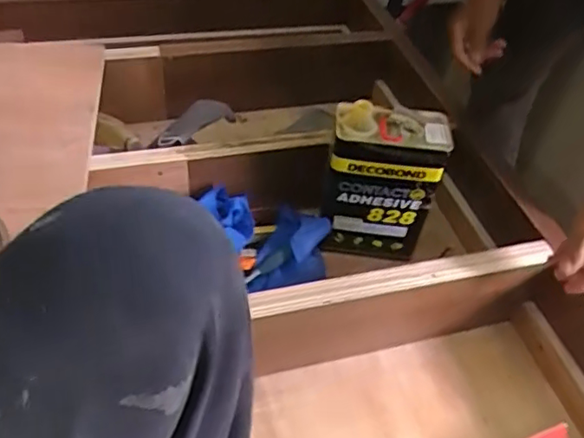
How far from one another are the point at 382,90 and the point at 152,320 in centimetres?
91.3

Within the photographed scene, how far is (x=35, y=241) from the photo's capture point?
0.971ft

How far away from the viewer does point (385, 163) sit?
0.780 meters

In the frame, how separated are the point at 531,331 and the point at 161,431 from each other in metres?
0.643

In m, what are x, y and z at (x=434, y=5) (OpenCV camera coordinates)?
(0.328, -0.491, 1.325)

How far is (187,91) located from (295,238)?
463 mm

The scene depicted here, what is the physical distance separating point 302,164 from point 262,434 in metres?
0.413

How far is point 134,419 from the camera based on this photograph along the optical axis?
0.289 m

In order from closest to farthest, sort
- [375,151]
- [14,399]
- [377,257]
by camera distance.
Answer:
[14,399]
[375,151]
[377,257]

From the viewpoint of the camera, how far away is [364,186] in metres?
0.820

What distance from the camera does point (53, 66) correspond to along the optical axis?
88.9 centimetres

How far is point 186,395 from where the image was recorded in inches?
12.27

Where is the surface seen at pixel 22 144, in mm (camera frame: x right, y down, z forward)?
(-389, -108, 830)

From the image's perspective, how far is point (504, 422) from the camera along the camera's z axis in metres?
0.750

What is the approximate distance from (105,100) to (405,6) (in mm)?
714

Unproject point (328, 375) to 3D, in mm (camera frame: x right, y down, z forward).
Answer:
(51, 217, 800)

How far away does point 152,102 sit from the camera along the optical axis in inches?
42.53

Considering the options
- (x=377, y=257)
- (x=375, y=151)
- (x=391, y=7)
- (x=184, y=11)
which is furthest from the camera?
(x=391, y=7)

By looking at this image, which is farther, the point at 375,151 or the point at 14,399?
the point at 375,151

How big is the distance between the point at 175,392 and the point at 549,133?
116.4 centimetres

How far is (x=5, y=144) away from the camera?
2.725 ft

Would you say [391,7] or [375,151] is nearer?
[375,151]

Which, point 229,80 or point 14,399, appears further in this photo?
point 229,80
